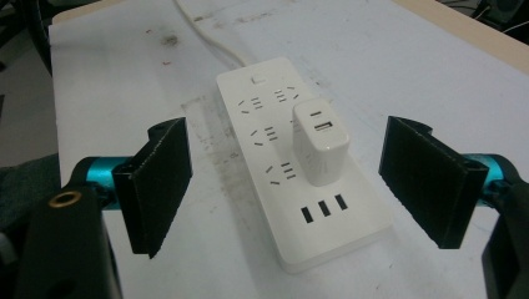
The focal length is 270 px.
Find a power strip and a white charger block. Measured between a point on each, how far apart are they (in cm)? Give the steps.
Power strip: at (327, 218), depth ≈ 19.7 cm
White charger block: at (320, 133), depth ≈ 18.3 cm
Difference across the image ≈ 6.1 cm
Depth difference = 19.7 − 18.3 = 1.4 cm
Distance = √(difference across the image² + depth difference²) = √(6.1² + 1.4²) = 6.3 cm
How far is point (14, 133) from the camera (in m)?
1.323
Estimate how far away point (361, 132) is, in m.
0.277
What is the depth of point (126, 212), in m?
0.076
